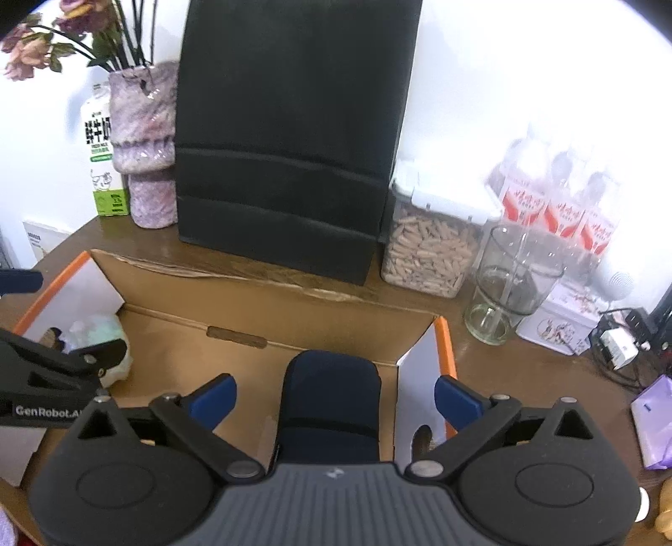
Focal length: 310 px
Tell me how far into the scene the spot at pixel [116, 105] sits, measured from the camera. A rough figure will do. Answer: 259 millimeters
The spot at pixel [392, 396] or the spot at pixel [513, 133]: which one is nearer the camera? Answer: The spot at pixel [392, 396]
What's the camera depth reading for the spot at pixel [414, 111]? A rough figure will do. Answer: 322 millimeters
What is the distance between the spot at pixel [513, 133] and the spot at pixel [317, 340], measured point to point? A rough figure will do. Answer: 339 millimeters
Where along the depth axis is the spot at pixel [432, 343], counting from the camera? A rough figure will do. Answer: 221 millimeters
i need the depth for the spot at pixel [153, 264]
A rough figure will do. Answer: 237 millimeters
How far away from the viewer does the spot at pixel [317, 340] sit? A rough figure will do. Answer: 265 millimeters
